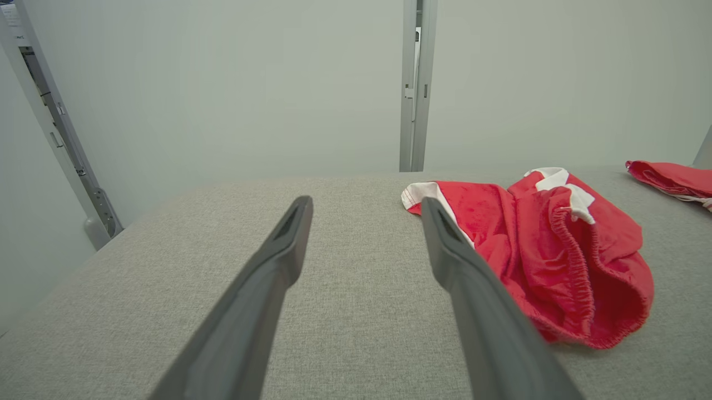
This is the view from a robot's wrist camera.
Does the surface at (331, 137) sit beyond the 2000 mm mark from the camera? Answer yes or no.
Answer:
No
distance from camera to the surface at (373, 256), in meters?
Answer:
0.311 m
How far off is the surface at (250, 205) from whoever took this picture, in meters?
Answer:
0.435 m
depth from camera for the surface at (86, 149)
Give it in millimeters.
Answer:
820 mm
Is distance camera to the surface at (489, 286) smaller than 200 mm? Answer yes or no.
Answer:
Yes
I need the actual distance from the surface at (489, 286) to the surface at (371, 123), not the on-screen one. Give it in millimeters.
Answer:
762 mm
